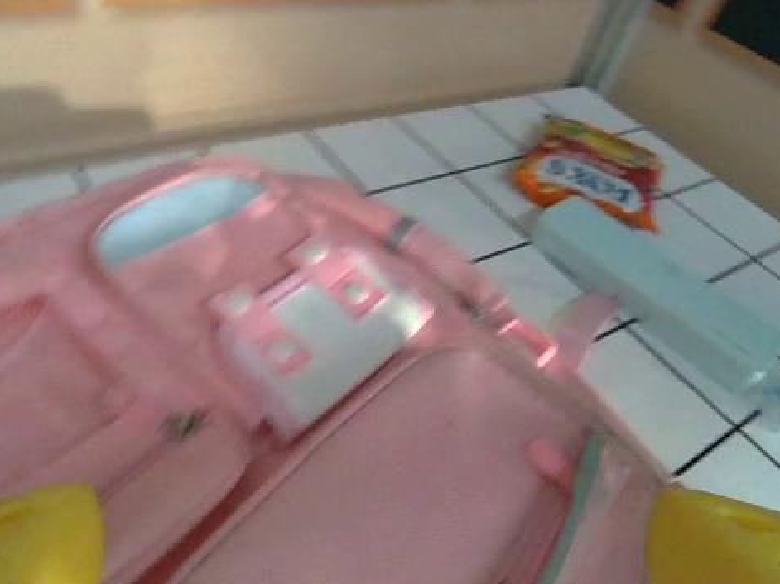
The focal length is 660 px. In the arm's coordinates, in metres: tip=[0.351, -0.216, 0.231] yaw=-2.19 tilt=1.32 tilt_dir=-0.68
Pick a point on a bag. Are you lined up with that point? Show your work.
Bag: at (332, 493)
Where the gripper would land if lowered straight down: below the picture
Gap right in the picture ≈ 0.018 m
Gap up in the picture ≈ 0.102 m
Picture right, in the arm's axes = (cos(yaw), sin(yaw)) = (cos(-2.19), sin(-2.19)) = (-0.580, -0.814)
Picture up, in the arm's axes = (-sin(yaw), cos(yaw)) = (0.814, -0.580)
Move = gap right · picture right + gap up · picture up = 0.018 · (-0.580, -0.814) + 0.102 · (0.814, -0.580) = (0.073, -0.074) m
Target = tip + move = (0.351, -0.216) + (0.073, -0.074) = (0.424, -0.290) m
Distance to move = √(0.073² + (-0.074)²) = 0.104 m
Lined up (within 0.02 m)? 0.104 ≥ 0.02, so no
